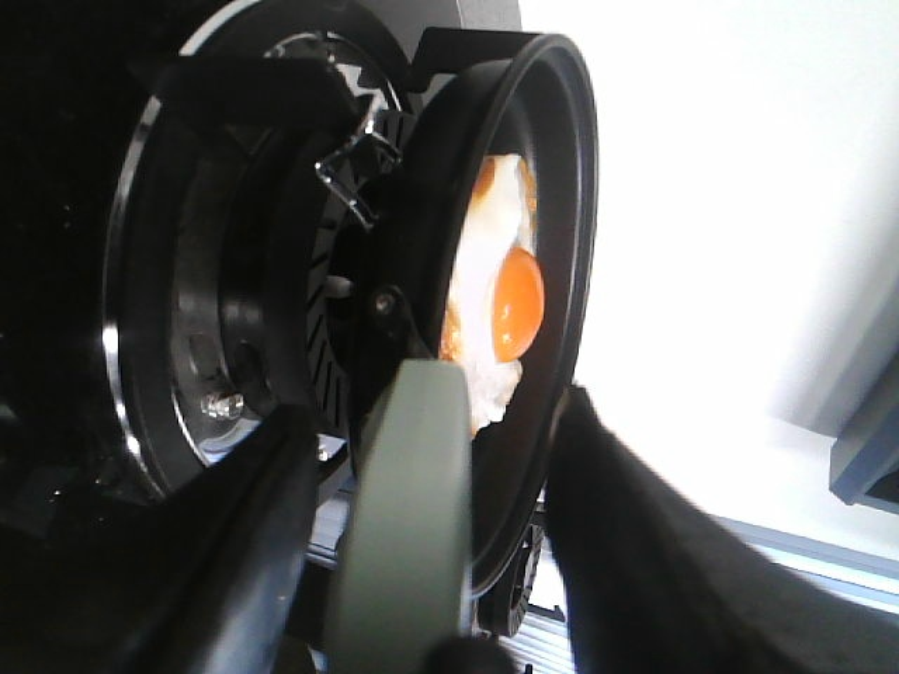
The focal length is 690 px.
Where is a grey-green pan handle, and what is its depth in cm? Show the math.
Location: (408, 520)
Endpoints: (347, 515), (469, 516)
Apparent size = √((469 − 347)² + (516 − 515)²) = 122 px
Actual size ≈ 1.4 cm
Depth = focal length × actual size ÷ apparent size = 690 × 1.4 ÷ 122 = 7.9 cm
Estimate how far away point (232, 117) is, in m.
0.153
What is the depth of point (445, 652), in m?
0.068
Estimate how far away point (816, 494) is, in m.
0.952
